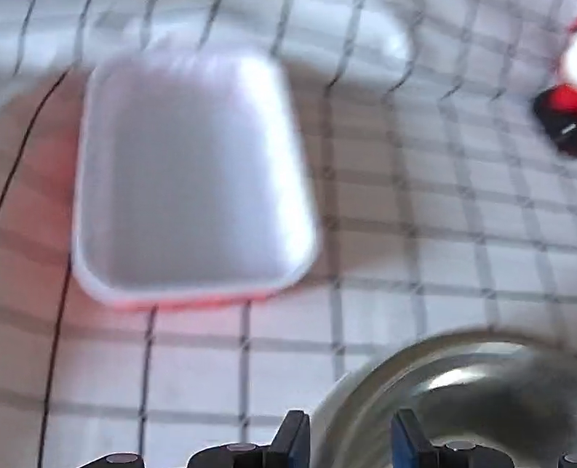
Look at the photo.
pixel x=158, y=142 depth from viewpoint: 31.6 cm
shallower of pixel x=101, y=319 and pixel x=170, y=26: pixel x=101, y=319
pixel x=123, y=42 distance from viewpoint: 33.6 cm
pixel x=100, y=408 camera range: 22.7 cm
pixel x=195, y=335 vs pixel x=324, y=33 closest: pixel x=195, y=335
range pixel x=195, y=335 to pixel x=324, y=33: 21.8 cm
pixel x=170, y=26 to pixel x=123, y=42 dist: 3.3 cm
